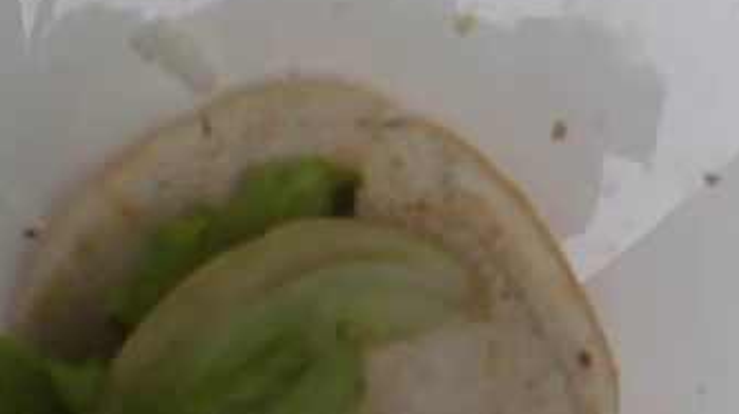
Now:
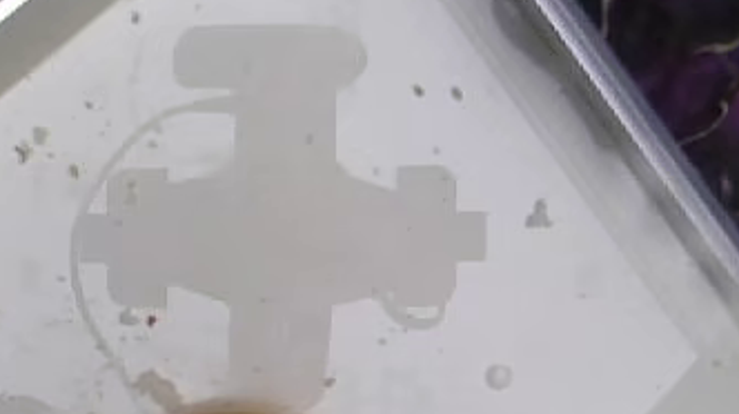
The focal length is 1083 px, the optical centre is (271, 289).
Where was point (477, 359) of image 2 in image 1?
out of view
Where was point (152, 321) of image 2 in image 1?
out of view
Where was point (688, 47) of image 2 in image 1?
out of view
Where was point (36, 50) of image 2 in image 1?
out of view
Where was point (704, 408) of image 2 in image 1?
out of view
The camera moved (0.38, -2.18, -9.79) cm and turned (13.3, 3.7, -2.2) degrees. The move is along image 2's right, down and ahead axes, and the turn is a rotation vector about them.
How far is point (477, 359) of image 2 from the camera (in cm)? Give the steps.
Same point in image 1: out of view, so can't triangulate
Estimated depth ≈ 24.8 cm
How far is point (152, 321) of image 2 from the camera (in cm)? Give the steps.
Same point in image 1: out of view, so can't triangulate
Estimated depth ≈ 24.7 cm
